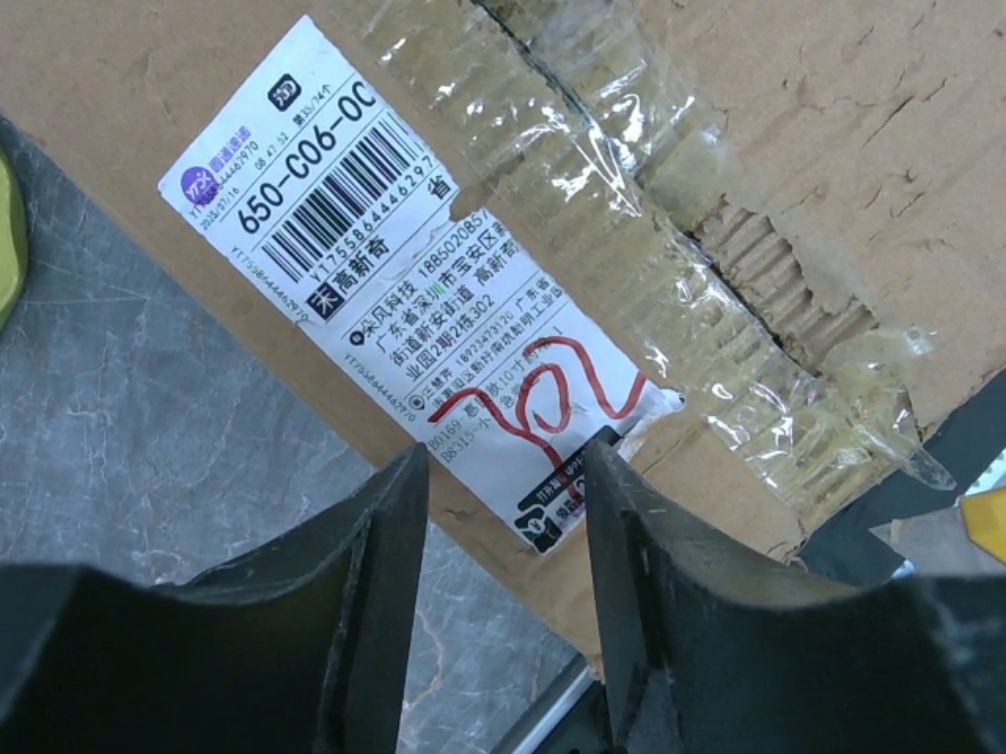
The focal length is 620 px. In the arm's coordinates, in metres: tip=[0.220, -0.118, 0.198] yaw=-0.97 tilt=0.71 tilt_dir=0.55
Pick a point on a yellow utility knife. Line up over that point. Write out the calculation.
Yellow utility knife: at (11, 211)
Going straight down, the gripper lands at: (505, 457)
Offset right in the image ≈ -0.231 m
Offset up in the image ≈ 0.075 m
Image right, in the arm's axes = (cos(yaw), sin(yaw)) = (cos(-0.97), sin(-0.97)) = (0.565, -0.825)
Image up, in the arm's axes = (-sin(yaw), cos(yaw)) = (0.825, 0.565)
Move = offset right * image right + offset up * image up = -0.231 * (0.565, -0.825) + 0.075 * (0.825, 0.565) = (-0.069, 0.233) m
Target = tip + move = (0.220, -0.118) + (-0.069, 0.233) = (0.151, 0.115) m
Length of the move = sqrt((-0.069)^2 + 0.233^2) = 0.243 m
Already lined up (within 0.02 m)? 0.243 >= 0.02, so no
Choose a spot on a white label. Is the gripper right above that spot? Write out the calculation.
White label: at (308, 184)
Going straight down, the gripper lands at: (505, 457)
Offset right in the image ≈ -0.042 m
Offset up in the image ≈ 0.063 m
Image right, in the arm's axes = (cos(yaw), sin(yaw)) = (cos(-0.97), sin(-0.97)) = (0.565, -0.825)
Image up, in the arm's axes = (-sin(yaw), cos(yaw)) = (0.825, 0.565)
Move = offset right * image right + offset up * image up = -0.042 * (0.565, -0.825) + 0.063 * (0.825, 0.565) = (0.028, 0.070) m
Target = tip + move = (0.220, -0.118) + (0.028, 0.070) = (0.248, -0.048) m
Length of the move = sqrt(0.028^2 + 0.070^2) = 0.075 m
Lined up (within 0.02 m)? 0.075 >= 0.02, so no
